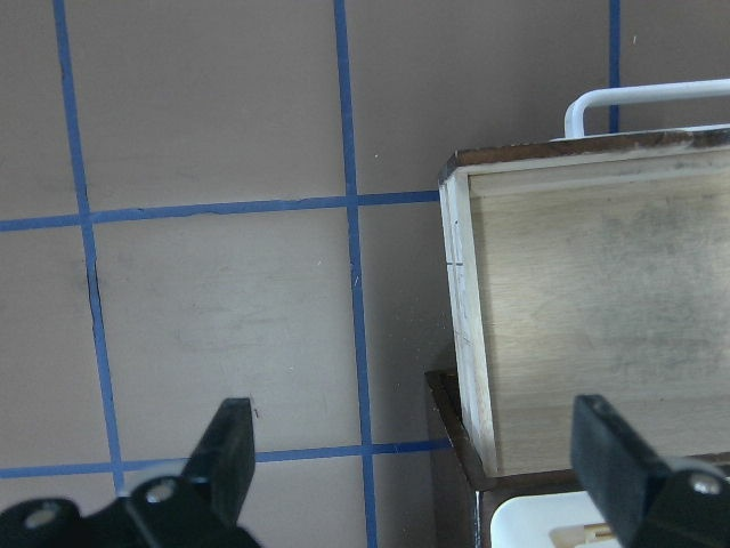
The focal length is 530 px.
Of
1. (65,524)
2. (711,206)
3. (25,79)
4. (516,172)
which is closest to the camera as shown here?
(65,524)

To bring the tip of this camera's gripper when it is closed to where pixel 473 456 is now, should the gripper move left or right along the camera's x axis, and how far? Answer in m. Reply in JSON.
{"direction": "right", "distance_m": 0.052}

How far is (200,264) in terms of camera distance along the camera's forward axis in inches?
19.01

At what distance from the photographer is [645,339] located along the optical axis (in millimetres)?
375

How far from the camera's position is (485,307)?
0.373 meters

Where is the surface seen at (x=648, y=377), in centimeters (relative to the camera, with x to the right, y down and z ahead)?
(19.3, 7.4, 37.5)

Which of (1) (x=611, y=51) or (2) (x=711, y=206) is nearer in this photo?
(2) (x=711, y=206)

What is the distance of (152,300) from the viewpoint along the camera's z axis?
1.594 feet

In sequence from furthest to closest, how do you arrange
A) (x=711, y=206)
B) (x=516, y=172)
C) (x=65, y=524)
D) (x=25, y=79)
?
(x=25, y=79), (x=711, y=206), (x=516, y=172), (x=65, y=524)

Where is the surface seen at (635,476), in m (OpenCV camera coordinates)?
(0.053, 0.041, 0.108)

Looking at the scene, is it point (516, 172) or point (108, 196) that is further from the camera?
point (108, 196)

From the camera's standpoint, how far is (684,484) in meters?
0.097

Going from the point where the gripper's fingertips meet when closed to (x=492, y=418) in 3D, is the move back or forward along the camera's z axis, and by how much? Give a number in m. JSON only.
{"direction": "forward", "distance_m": 0.194}

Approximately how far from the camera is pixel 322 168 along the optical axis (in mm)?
475

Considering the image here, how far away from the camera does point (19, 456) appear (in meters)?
0.500

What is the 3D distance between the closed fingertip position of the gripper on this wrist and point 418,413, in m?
0.360

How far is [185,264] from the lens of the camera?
48.2cm

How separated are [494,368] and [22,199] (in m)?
0.429

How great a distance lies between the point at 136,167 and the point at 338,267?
0.652ft

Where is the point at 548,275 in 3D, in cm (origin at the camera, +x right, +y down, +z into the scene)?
(12.2, 0.2, 37.4)

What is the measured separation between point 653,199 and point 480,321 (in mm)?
154

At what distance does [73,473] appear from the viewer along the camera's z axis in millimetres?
504

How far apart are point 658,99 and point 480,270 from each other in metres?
0.157

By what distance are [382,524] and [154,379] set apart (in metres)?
0.258

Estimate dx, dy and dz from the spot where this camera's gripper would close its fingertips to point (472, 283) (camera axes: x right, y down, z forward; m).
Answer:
(0.051, -0.032, 0.182)

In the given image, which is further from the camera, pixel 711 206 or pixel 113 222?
pixel 113 222

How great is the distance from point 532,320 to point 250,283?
25.1cm
